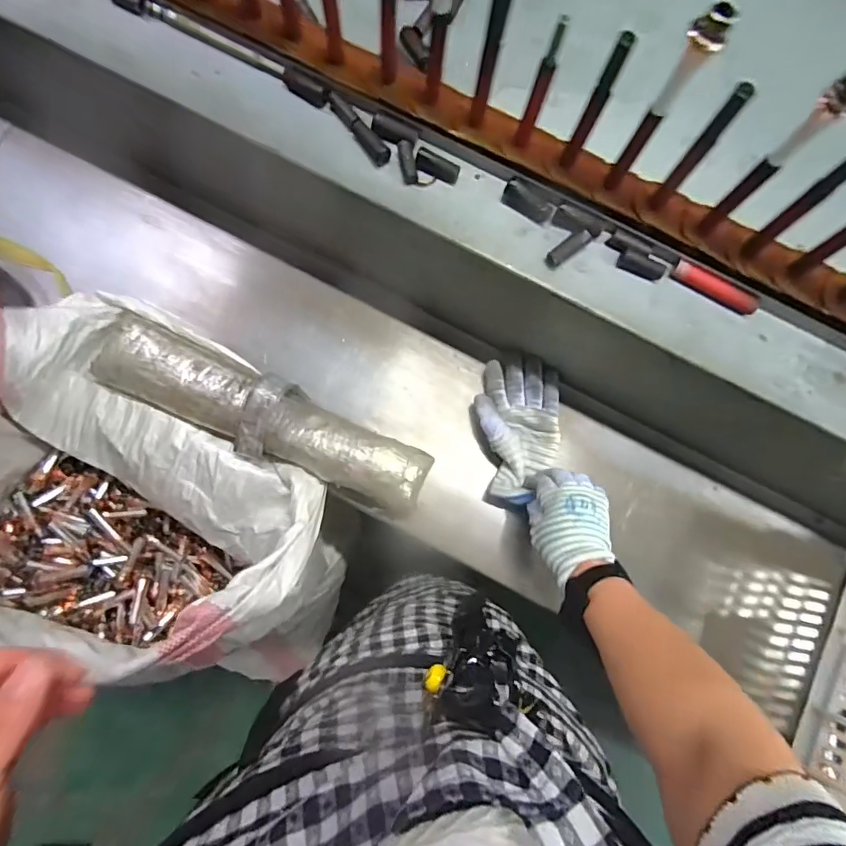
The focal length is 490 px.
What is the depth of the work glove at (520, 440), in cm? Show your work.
Edge pixels: (514, 356), (517, 507)
Real span: about 19.4 cm
Apparent span = sqrt((517 - 514)^2 + (507 - 356)^2) = 151 px
Depth = focal length * real span / apparent span = 490 * 19.4 / 151 = 63.0 cm
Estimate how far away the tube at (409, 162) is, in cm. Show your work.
Edge pixels: (404, 138), (409, 186)
Real span: about 4.9 cm
Apparent span = sqrt((409 - 404)^2 + (186 - 138)^2) = 48 px
Depth = focal length * real span / apparent span = 490 * 4.9 / 48 = 50.0 cm
